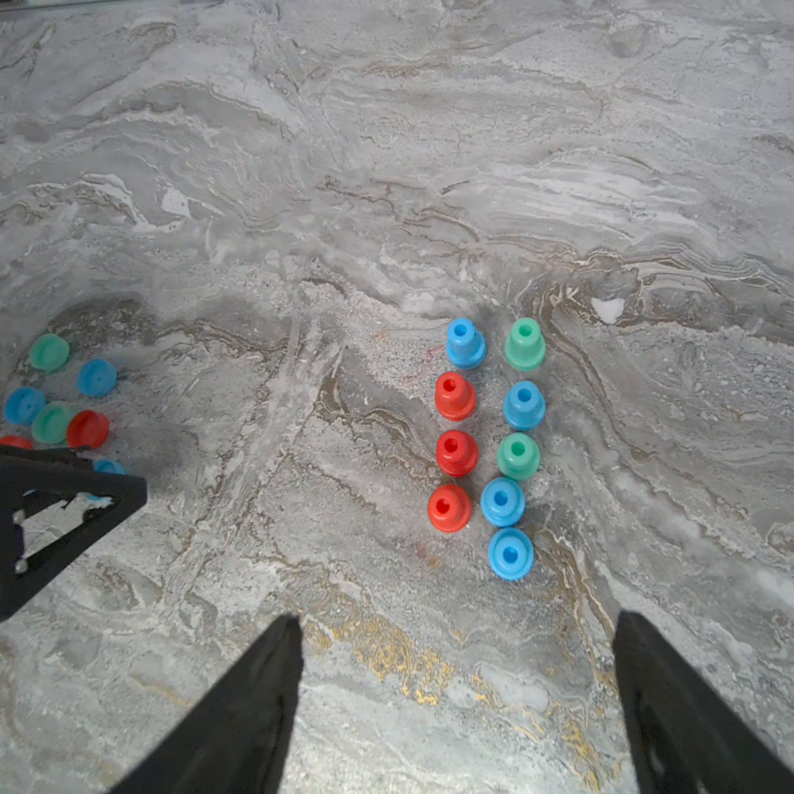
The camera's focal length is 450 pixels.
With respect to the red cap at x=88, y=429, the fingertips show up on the right side of the frame.
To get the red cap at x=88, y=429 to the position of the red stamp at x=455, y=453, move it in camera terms 25.7 cm right, 0.7 cm down and 6.3 cm back.
